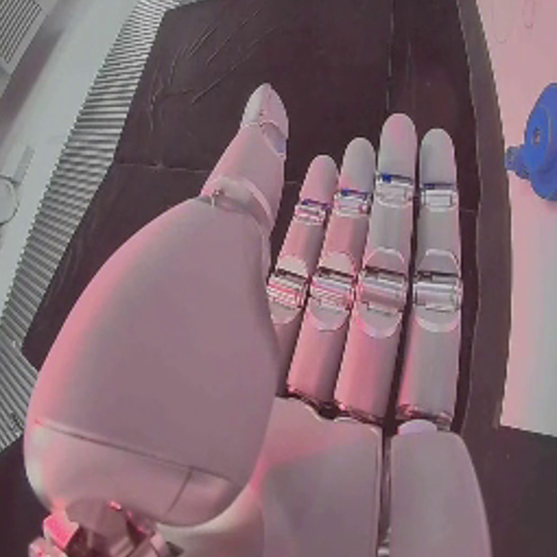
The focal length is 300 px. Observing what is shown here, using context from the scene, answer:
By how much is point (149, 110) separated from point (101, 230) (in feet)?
1.46

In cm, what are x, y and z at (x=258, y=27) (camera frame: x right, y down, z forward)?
(-5.1, -76.3, 96.6)

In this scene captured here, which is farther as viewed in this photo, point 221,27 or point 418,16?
point 221,27

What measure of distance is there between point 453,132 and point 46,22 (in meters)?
2.63

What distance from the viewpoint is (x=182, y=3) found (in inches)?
44.31

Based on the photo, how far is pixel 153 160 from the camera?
3.268ft

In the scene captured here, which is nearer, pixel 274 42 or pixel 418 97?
pixel 418 97

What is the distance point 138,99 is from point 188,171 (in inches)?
18.41

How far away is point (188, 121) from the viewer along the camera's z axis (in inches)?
38.41

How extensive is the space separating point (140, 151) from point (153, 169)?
0.383 ft

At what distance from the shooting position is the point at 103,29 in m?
1.40

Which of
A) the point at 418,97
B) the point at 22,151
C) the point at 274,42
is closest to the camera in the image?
the point at 418,97

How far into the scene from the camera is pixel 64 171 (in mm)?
1231

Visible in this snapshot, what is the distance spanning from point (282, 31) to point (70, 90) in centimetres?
137.0

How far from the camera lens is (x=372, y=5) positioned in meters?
0.86

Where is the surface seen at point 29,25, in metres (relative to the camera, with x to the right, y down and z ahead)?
(-1.711, -1.390, 1.256)

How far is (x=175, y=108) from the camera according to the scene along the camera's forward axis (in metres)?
1.01

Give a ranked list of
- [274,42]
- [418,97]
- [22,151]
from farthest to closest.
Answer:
1. [22,151]
2. [274,42]
3. [418,97]

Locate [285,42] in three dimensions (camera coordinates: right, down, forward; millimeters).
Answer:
(45, -664, 921)

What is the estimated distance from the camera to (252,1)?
1.00 m

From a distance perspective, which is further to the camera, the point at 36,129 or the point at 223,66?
the point at 36,129

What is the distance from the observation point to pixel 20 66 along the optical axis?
4.594 feet

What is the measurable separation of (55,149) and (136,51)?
2.148ft
